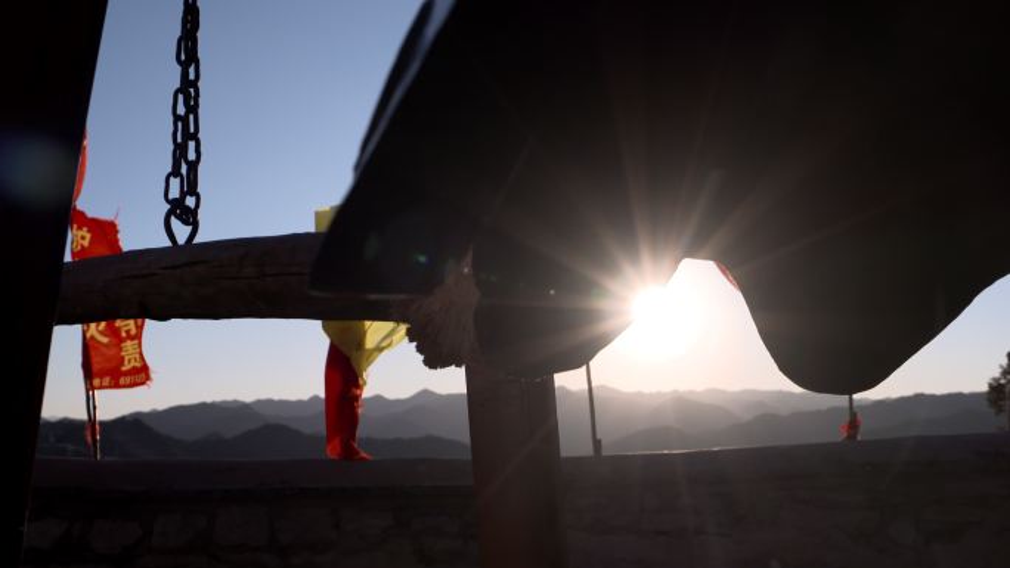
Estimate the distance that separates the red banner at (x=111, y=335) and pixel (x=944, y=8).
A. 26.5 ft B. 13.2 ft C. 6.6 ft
B

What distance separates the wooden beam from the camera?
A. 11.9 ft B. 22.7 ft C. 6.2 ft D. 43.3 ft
C

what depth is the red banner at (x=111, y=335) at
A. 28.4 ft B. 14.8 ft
B

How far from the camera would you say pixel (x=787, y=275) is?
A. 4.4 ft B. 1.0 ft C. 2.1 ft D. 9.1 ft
A

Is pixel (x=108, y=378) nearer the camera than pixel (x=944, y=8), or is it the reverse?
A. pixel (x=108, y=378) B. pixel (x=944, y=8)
B

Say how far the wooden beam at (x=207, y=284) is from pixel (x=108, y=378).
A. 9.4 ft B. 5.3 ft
A

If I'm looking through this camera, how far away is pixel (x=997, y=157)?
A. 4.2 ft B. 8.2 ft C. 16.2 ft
A

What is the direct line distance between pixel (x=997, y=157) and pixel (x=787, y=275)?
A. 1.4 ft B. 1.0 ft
B

